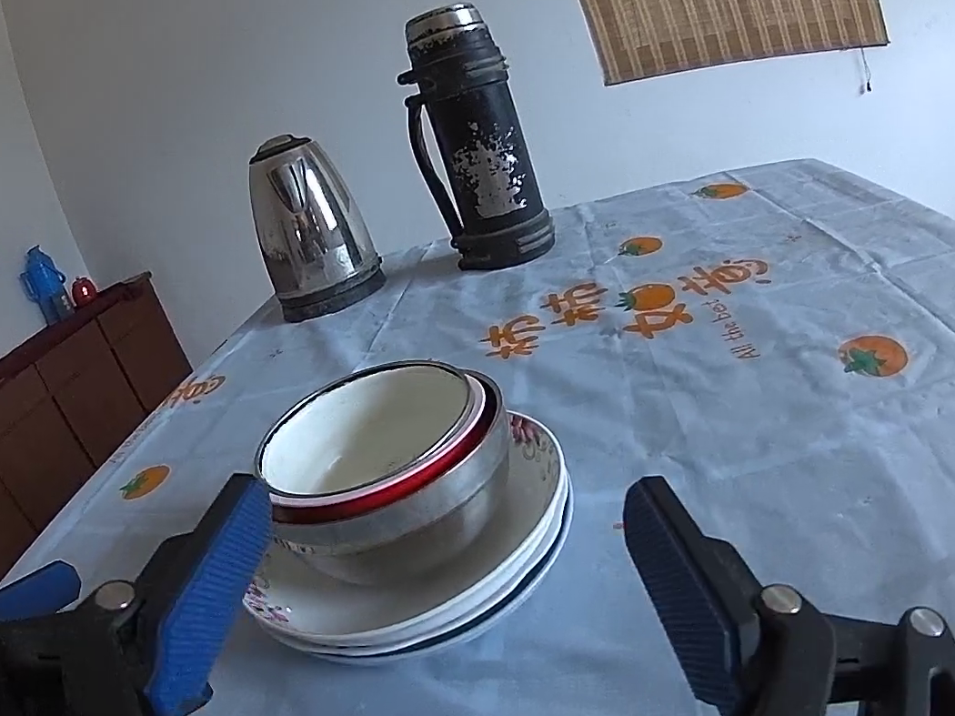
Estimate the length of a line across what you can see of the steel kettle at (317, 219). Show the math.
Actual size ≈ 14.5 cm
Opposite edges: (259, 241), (355, 206)
Size in the image = sqrt((355 - 259)^2 + (241 - 206)^2) = 102 px
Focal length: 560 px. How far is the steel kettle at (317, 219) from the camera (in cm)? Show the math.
Distance = focal length * actual size / size in the image = 560 * 14.5 / 102 = 79.6 cm
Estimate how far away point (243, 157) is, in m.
2.088
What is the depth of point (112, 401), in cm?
208.0
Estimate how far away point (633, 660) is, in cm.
19.3
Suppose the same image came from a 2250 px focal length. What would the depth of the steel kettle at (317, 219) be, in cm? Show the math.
Distance = focal length * actual size / size in the image = 2250 * 14.5 / 102 = 319.9 cm
